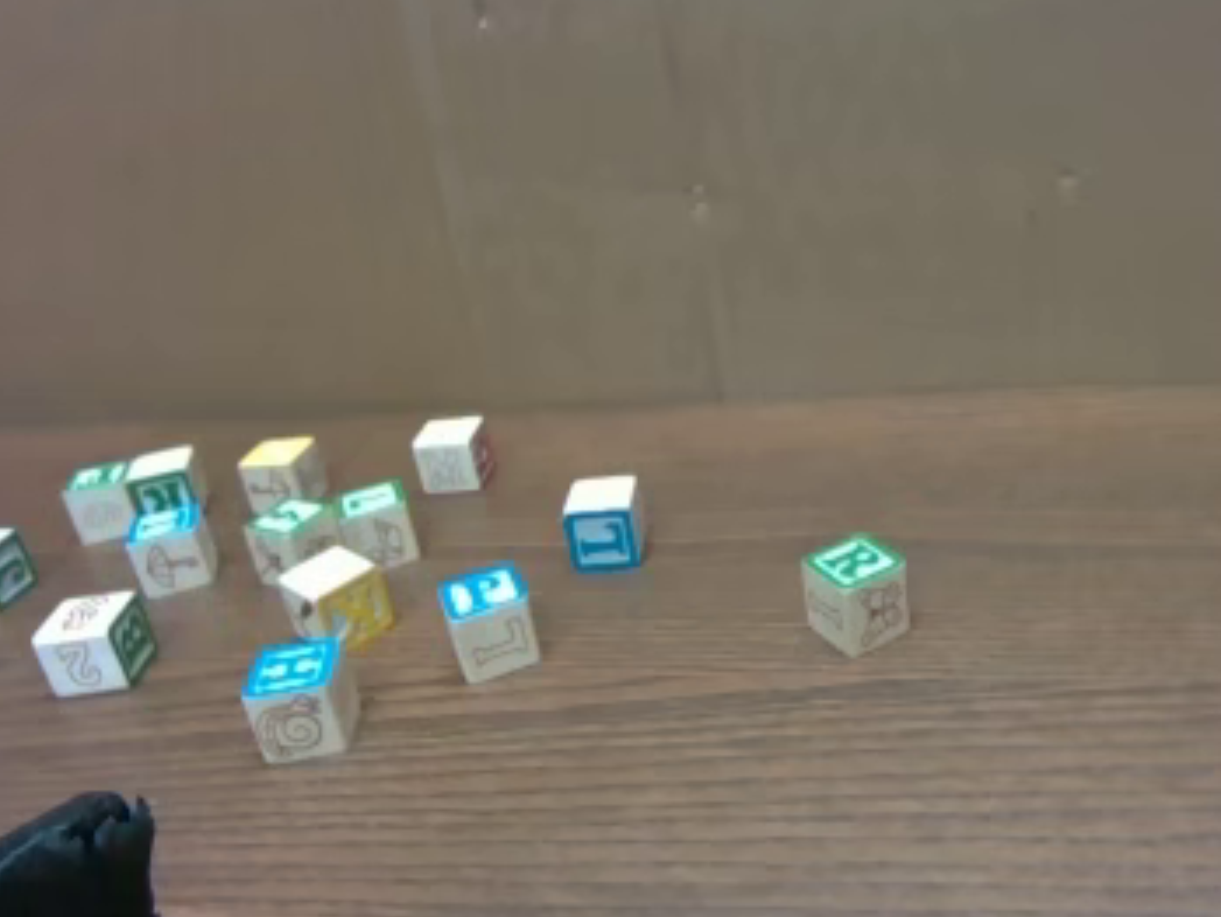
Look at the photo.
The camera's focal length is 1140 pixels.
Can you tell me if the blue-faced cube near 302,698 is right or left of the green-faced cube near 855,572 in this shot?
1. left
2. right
1.
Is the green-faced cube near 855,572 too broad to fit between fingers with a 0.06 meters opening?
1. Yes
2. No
2.
